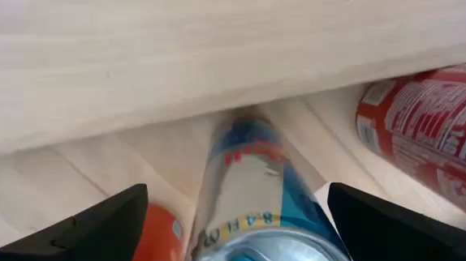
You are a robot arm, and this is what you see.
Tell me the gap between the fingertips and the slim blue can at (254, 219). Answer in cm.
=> 3.2
